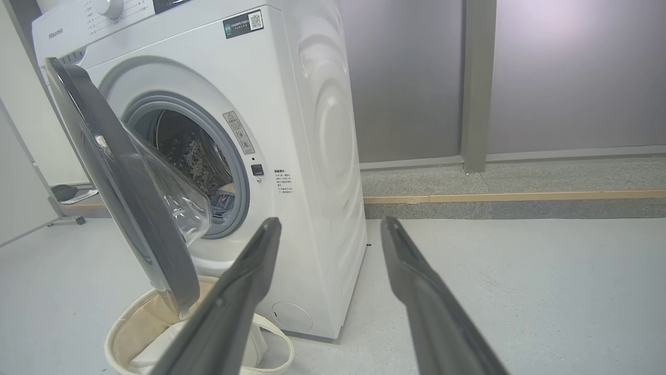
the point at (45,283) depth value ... 111 centimetres.
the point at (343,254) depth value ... 69 centimetres.
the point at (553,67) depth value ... 101 centimetres.
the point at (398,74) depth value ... 115 centimetres.
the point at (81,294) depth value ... 100 centimetres.
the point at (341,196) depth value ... 68 centimetres.
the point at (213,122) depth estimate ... 48 centimetres.
